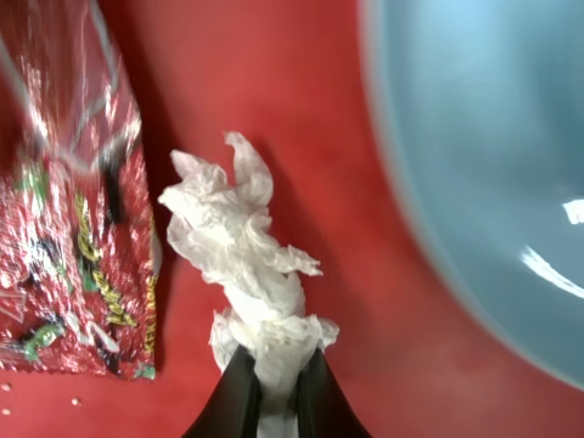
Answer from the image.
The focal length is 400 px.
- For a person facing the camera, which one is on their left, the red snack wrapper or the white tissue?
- the white tissue
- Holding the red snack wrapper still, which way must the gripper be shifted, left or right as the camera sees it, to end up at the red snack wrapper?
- left
